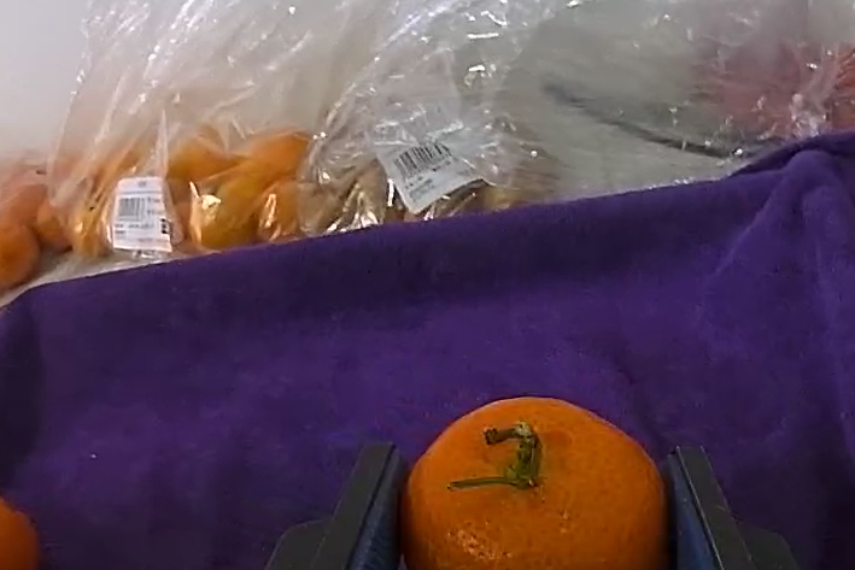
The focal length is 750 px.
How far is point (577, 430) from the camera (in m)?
0.107
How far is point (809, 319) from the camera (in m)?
0.206
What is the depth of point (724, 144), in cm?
28.5
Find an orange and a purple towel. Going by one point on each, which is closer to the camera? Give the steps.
Orange: pixel (530, 512), depth: about 9.6 cm
Purple towel: pixel (168, 415), depth: about 24.4 cm
Compare the depths: 9.6 < 24.4
Answer: orange
